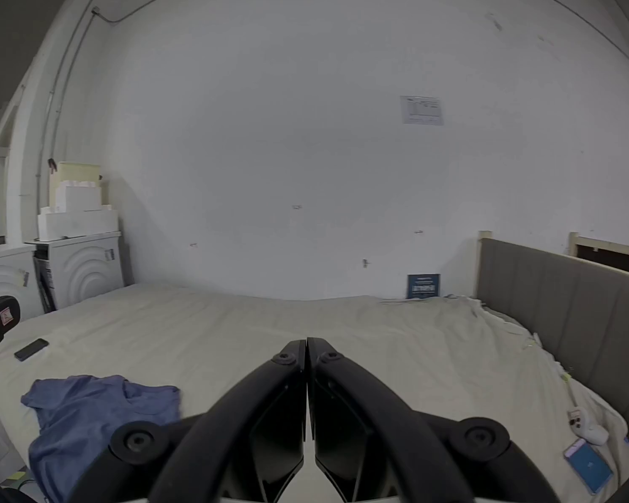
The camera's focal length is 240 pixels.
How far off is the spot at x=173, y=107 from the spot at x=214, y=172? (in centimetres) 61.3 centimetres
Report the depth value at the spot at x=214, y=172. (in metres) 1.233 metres
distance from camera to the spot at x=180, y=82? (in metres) 1.171 metres
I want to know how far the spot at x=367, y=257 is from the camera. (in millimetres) 1186 millimetres
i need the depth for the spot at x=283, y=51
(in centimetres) 106.0 centimetres
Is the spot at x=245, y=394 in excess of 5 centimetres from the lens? yes
